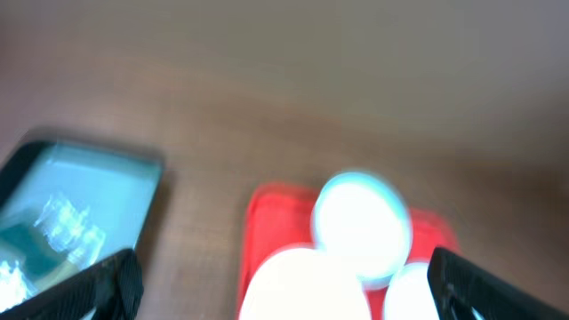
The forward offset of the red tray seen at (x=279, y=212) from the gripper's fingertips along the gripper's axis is 32.5 cm.
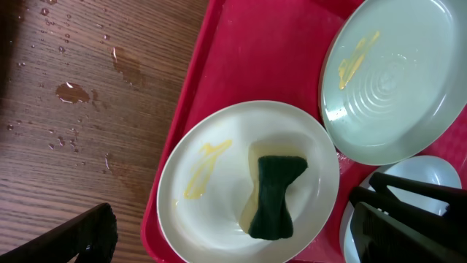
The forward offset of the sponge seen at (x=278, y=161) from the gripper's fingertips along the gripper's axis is 11.6 cm.
